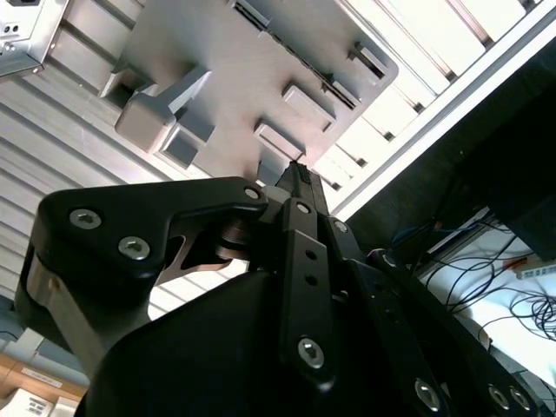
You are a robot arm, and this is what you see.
Question: depth from camera for the spot at pixel (111, 133)
Measure in inches. No need to be exact. Digits only.
Answer: 15

Question: How far does the spot at pixel (433, 175) lie from the point of view of this shot in inches? No need to be exact. Digits only.
Answer: 50

Question: How much further away from here is the spot at pixel (366, 225) than the spot at pixel (367, 95) in inches? No need to be exact. Digits only.
Answer: 42

Question: Which is further into the scene, the spot at pixel (542, 314) or the spot at pixel (486, 219)?
Answer: spot at pixel (542, 314)

Question: Any idea how far the spot at pixel (484, 390) is from the spot at pixel (366, 225) in inches? No need to be exact. Digits only.
Answer: 54

Question: Guess how far the spot at pixel (484, 390) is from the lens. Measure in inches. No need to be exact. Digits only.
Answer: 3

Question: Say how far the spot at pixel (542, 314) is from the spot at pixel (486, 219). Measure in inches. No need to be exact. Digits only.
Answer: 25

Question: How far is the spot at pixel (367, 95) away from the spot at pixel (433, 175) in inches? No need to be exact. Digits only.
Answer: 42

